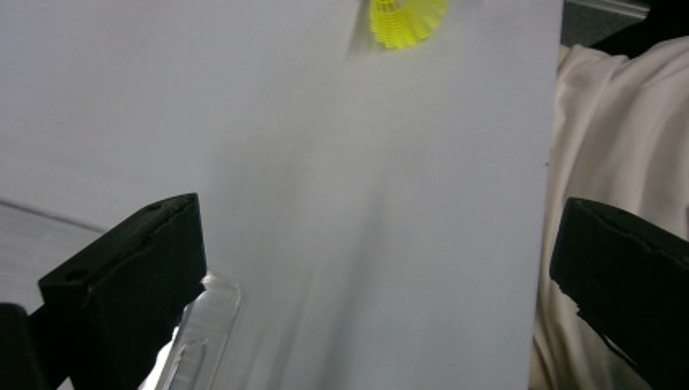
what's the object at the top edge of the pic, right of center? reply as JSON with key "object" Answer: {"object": "yellow shuttlecock"}
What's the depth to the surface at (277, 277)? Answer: About 0.229 m.
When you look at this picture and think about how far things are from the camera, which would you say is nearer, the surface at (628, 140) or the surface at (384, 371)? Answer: the surface at (384, 371)
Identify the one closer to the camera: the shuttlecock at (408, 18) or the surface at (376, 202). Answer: The surface at (376, 202) is closer to the camera.
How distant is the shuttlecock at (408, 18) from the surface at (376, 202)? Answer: I'd say 0.158 m.
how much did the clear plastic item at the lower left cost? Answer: Can't tell its price from the photo.
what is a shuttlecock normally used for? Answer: playing badminton
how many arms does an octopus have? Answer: eight
